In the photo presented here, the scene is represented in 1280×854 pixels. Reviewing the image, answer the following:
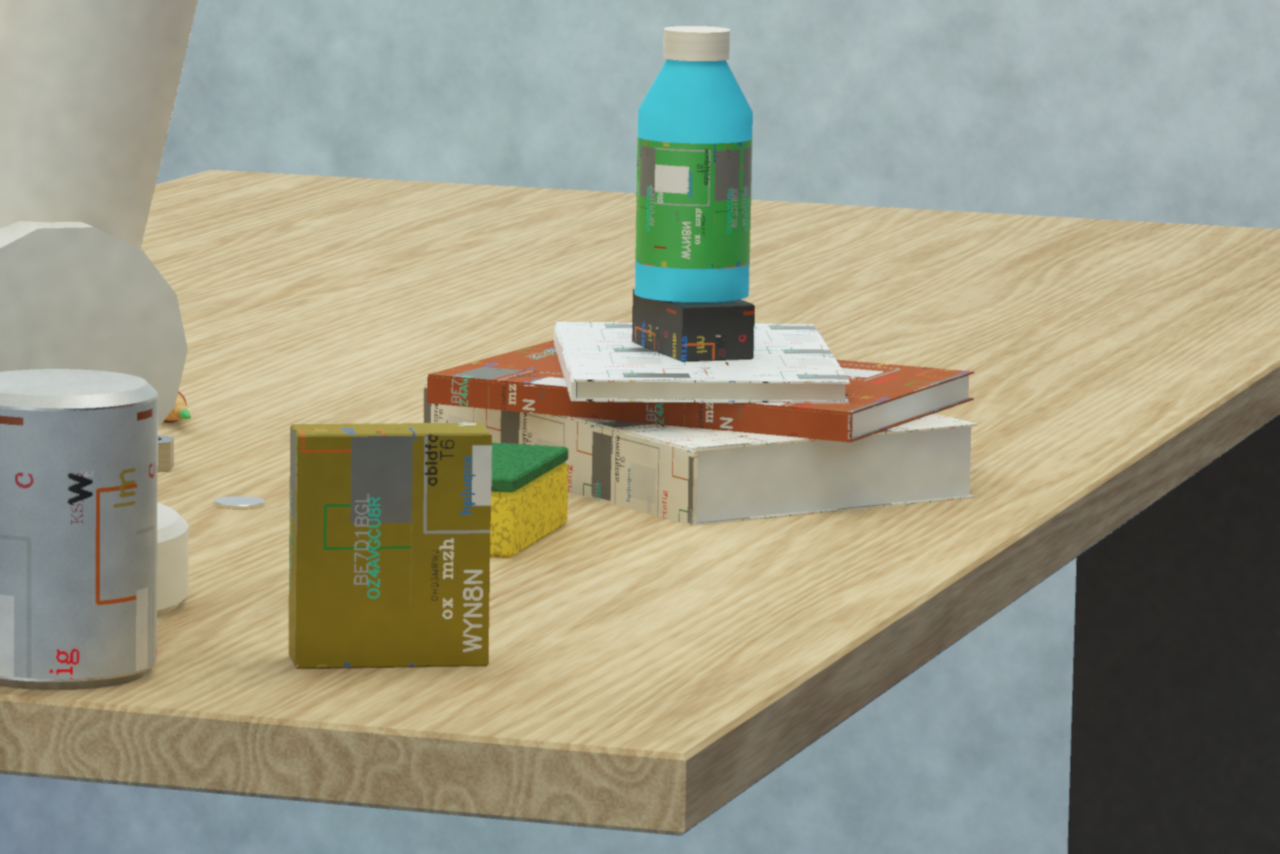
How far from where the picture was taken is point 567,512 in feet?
8.062

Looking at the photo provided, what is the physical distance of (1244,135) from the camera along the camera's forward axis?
4645mm

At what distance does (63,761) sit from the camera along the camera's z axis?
208.0 centimetres

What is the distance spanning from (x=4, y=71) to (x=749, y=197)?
1.532 feet

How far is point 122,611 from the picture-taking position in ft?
6.882

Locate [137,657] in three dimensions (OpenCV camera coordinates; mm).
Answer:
(-187, 86, 2107)

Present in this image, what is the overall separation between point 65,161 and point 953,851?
270.7 centimetres

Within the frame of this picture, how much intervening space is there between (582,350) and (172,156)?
2.460 metres

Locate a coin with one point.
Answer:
[239, 502]

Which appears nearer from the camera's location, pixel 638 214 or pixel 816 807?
pixel 638 214

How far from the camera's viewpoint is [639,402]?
252.4 centimetres

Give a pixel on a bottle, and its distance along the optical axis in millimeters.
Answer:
(694, 174), 2550 millimeters

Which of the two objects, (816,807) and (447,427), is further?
(816,807)

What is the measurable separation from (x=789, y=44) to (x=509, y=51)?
0.256m

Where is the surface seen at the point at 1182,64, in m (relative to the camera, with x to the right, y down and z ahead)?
(0.445, -0.297, 4.655)

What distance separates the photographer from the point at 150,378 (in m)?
2.213

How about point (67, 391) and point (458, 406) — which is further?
point (458, 406)

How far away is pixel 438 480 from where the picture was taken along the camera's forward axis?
7.014 ft

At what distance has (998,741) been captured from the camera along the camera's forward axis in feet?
15.739
